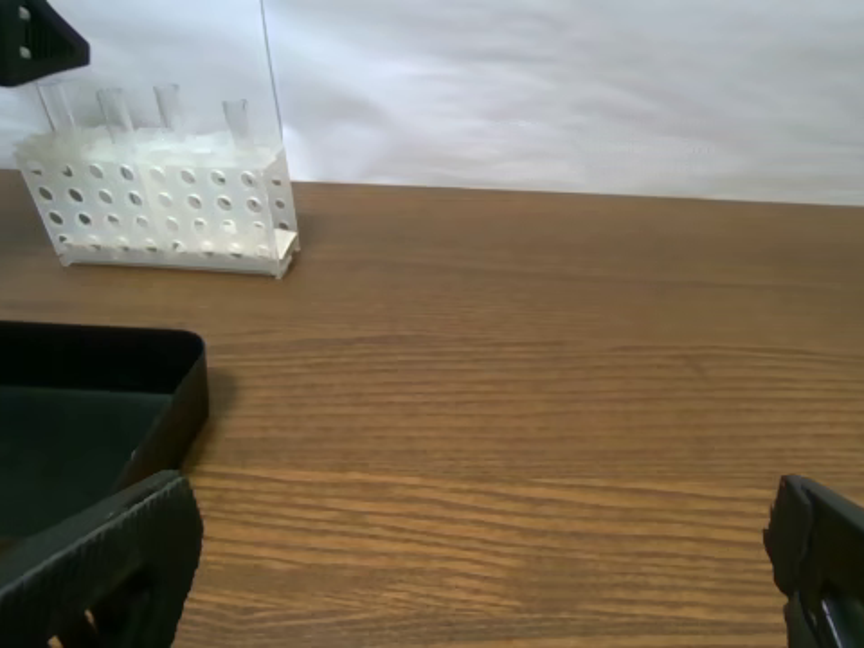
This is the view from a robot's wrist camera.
<question>fingertips to the black tray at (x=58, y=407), forward component along the approach axis only (inches)?</question>
<answer>6.5 inches</answer>
<question>By how much, and which way, is the black tray off to the side of the gripper (inches)?</question>
<answer>9.8 inches to the left</answer>
